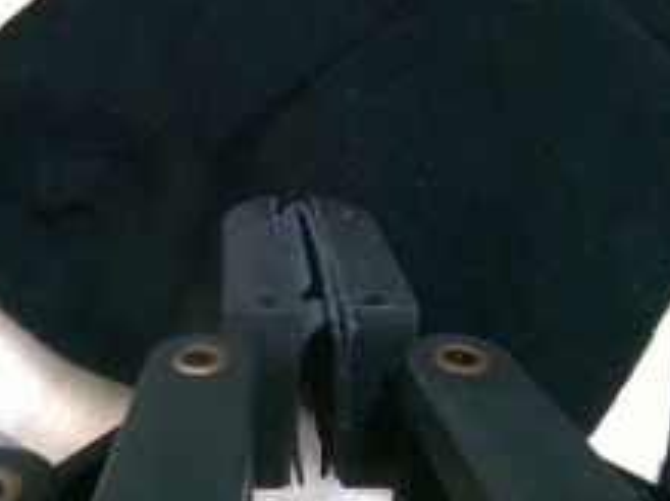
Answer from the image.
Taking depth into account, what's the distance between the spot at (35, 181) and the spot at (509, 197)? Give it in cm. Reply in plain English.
Straight-line distance, the spot at (35, 181) to the spot at (509, 197): 9.3 cm.
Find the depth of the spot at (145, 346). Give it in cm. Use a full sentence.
The distance from the camera to the spot at (145, 346) is 8.9 cm.
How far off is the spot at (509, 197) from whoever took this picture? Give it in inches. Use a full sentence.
In camera coordinates, the spot at (509, 197) has a depth of 5.6 in.
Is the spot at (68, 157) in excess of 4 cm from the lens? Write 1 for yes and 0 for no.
1
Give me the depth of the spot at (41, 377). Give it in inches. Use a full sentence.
Relative to the camera, the spot at (41, 377) sits at a depth of 3.8 in.
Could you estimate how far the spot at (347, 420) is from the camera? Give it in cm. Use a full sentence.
The distance from the camera to the spot at (347, 420) is 8.1 cm.
